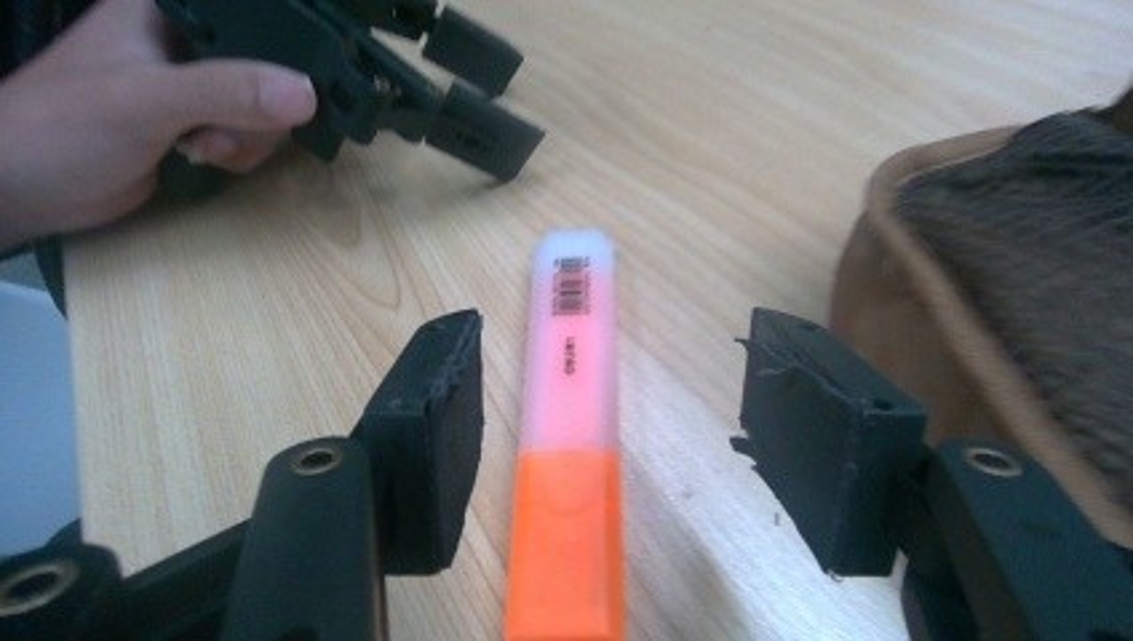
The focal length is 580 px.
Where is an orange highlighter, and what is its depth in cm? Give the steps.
Position in the image: (570, 442)
Opposite edges: (522, 435), (615, 435)
Apparent size = 615 − 522 = 93 px
Real size ≈ 2.3 cm
Distance from the camera = focal length × real size / apparent size = 580 × 2.3 / 93 = 14.3 cm
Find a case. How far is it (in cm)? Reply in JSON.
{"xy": [1016, 305], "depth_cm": 11.6}
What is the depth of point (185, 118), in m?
0.188
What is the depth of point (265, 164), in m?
0.258
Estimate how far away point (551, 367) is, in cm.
15.5
